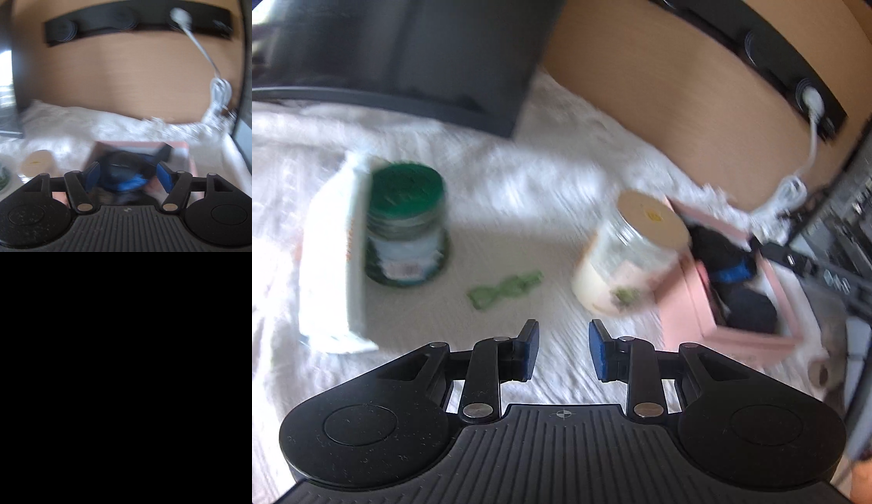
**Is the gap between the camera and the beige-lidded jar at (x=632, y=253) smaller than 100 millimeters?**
No

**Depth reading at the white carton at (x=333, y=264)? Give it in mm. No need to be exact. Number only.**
135

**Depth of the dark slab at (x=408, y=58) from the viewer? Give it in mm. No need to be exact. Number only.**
207

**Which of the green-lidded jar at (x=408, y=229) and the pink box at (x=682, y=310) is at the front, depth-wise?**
green-lidded jar

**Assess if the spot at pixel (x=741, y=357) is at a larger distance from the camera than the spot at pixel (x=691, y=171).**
No

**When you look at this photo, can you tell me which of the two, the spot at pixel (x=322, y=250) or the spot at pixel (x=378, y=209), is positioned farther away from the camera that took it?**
spot at pixel (x=378, y=209)

